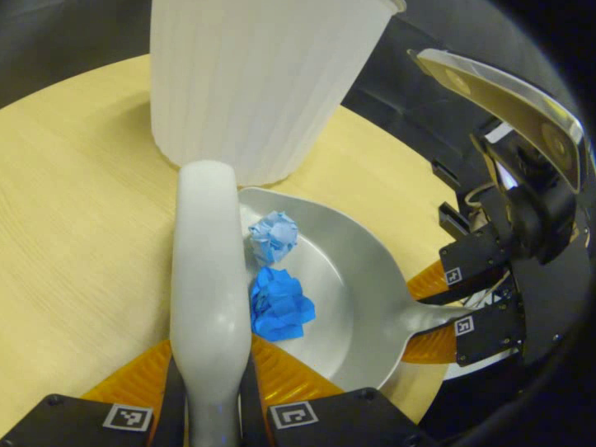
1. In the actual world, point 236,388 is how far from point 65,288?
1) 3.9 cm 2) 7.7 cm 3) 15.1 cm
3
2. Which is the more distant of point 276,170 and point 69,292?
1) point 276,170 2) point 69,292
1
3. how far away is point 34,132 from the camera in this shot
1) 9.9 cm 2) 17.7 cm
2
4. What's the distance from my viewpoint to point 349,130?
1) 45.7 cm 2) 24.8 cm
1
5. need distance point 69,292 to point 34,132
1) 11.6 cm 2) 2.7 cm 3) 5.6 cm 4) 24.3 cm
4
